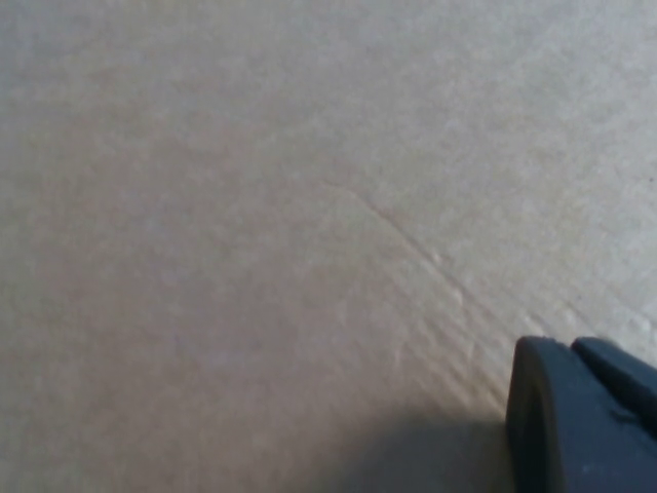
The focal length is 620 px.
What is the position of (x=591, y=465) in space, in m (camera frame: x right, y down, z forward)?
(0.031, 0.025, 0.073)

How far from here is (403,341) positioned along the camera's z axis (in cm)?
13.1

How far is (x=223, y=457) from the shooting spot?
0.118 metres

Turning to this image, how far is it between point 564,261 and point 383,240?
0.041 meters

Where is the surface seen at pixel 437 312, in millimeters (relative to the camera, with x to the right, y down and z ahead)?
(25, 13, 135)

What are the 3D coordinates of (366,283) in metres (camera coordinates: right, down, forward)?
(0.010, 0.007, 0.138)

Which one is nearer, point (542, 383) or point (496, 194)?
point (542, 383)

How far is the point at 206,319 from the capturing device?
133mm

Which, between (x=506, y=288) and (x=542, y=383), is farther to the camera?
(x=506, y=288)

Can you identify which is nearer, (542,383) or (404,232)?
(542,383)

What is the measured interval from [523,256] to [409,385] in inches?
1.65

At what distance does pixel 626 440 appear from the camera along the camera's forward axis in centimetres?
7.9

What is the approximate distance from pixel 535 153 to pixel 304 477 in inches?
3.87

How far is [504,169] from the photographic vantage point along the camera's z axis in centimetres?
15.6

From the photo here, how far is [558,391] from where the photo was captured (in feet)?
0.300

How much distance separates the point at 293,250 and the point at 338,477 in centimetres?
5.1

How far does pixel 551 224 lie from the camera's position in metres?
0.148

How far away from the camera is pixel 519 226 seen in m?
0.147

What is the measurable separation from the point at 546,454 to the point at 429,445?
44mm

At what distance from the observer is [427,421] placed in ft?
0.402

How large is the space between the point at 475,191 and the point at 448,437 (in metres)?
0.061
